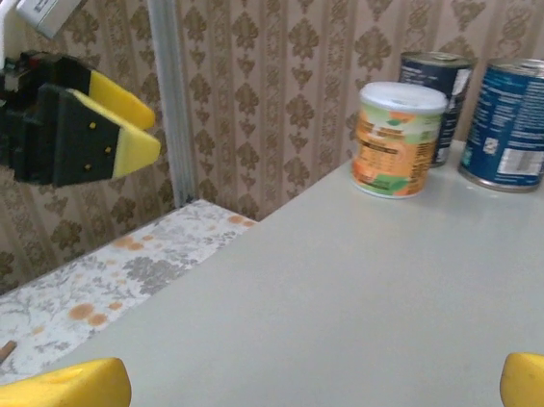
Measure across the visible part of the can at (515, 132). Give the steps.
Actual span ~ 12.5 cm
Edge pixels: (496, 190), (539, 60)
Apparent span = sqrt((539 - 496)**2 + (190 - 60)**2) = 137 px
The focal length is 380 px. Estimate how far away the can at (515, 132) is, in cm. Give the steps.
Distance = focal length * actual span / apparent span = 380 * 12.5 / 137 = 34.7 cm
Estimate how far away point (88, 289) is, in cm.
71.3
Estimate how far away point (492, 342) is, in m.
0.207
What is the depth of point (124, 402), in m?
0.092
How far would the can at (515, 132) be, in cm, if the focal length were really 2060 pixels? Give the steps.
Distance = focal length * actual span / apparent span = 2060 * 12.5 / 137 = 188.0 cm
